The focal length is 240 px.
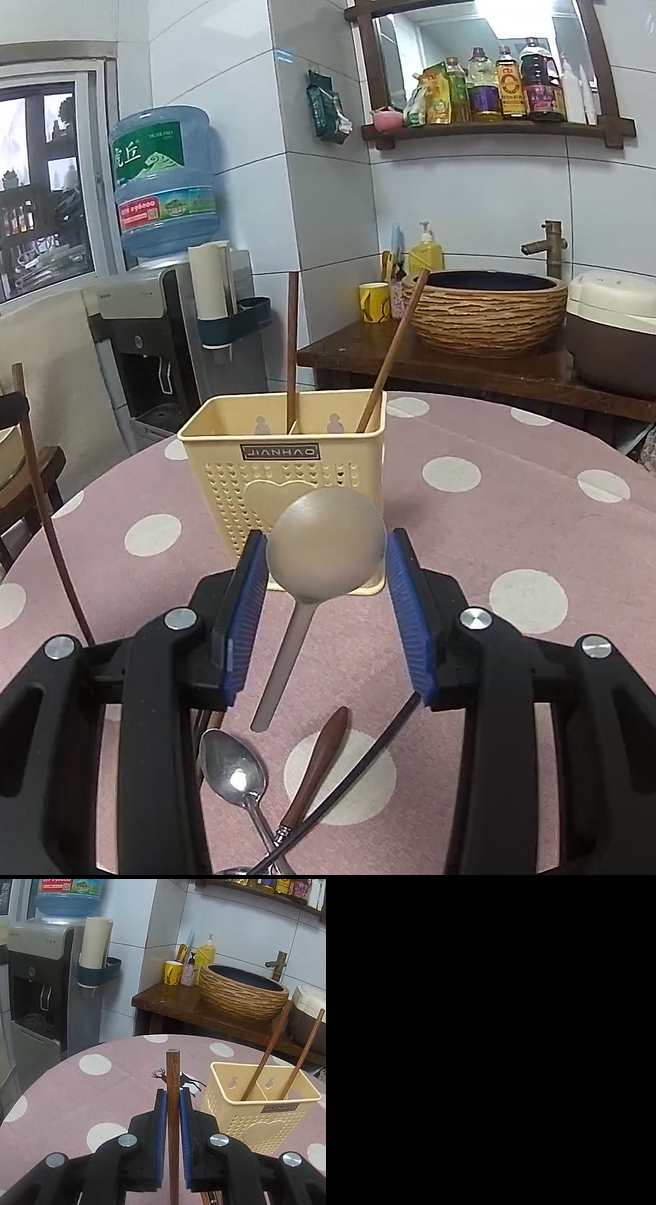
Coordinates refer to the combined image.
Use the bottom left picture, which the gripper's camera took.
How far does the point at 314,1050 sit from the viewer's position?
0.717 metres

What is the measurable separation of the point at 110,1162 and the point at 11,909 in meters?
1.037

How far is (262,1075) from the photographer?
0.295 metres

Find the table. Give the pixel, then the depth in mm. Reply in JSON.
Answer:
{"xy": [96, 1084], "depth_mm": 432}

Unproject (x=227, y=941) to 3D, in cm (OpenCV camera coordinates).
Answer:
(32.7, -51.6, 108.9)

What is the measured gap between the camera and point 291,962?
1020 millimetres

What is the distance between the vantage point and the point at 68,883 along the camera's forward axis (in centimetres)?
59.7

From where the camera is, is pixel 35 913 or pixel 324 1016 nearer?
pixel 324 1016

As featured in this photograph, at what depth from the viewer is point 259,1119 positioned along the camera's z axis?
0.242 m

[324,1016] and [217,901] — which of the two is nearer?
[324,1016]

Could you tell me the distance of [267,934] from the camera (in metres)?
1.006

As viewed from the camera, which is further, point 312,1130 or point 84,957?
point 84,957

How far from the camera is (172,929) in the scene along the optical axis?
106.1 cm

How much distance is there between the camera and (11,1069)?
3.170 feet

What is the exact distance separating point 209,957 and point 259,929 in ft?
0.978

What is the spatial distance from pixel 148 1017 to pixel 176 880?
2.100ft

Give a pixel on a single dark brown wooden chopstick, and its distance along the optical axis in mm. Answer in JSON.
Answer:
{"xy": [173, 1146], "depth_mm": 122}

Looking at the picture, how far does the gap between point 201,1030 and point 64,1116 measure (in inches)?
25.33

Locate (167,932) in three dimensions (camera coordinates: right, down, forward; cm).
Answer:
(1.8, -50.8, 100.4)
